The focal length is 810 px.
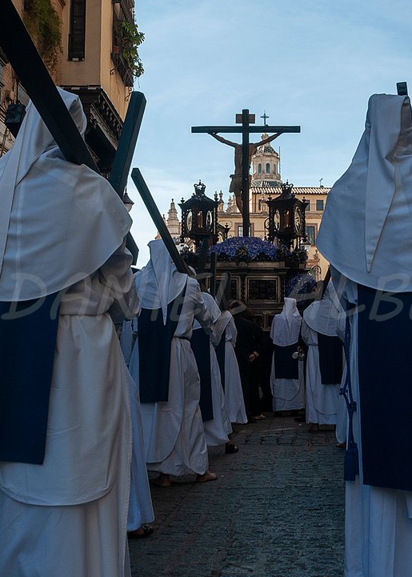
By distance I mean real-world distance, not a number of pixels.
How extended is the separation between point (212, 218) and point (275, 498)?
1217 centimetres

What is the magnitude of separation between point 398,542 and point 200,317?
4.53m

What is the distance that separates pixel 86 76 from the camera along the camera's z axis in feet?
60.4

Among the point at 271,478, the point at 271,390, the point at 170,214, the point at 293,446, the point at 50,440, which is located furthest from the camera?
the point at 170,214

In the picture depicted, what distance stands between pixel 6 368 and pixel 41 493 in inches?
19.7

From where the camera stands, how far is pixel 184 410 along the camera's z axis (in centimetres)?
741

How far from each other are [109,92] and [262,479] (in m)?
14.2

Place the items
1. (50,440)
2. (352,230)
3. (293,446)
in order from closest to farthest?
(50,440) → (352,230) → (293,446)

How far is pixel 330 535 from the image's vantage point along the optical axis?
16.6ft

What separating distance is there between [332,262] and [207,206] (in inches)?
553

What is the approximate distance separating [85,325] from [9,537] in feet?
2.72

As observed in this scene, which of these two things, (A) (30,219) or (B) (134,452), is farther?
(B) (134,452)

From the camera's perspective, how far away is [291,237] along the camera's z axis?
18458 millimetres

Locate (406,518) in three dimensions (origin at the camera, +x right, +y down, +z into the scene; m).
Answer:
(0.85, 0.98, 3.48)

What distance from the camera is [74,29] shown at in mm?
18680

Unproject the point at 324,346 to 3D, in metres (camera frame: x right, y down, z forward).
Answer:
(1.72, 0.83, 11.82)

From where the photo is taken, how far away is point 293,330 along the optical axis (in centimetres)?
1456

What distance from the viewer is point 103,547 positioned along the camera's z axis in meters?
3.03

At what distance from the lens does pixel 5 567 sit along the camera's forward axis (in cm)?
297

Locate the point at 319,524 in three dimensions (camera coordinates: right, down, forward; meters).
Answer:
(0.75, 1.55, 5.38)

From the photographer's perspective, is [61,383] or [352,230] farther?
[352,230]

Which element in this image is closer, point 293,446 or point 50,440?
point 50,440

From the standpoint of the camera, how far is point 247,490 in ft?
22.2
